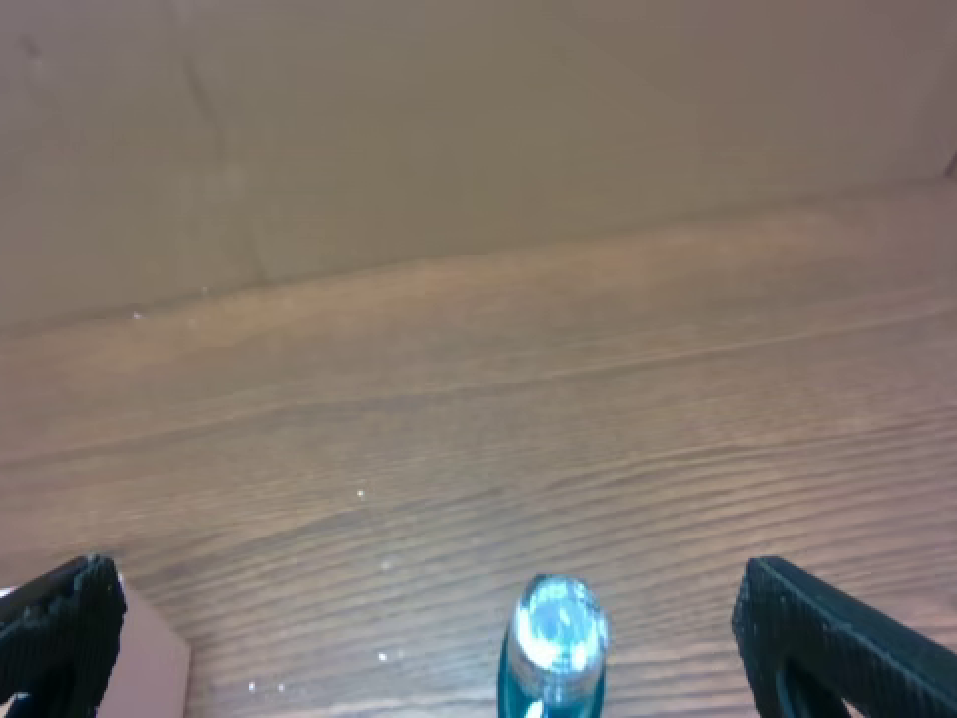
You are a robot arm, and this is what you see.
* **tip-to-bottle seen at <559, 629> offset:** 0.04m to the right; 0.09m down; 0.08m forward.
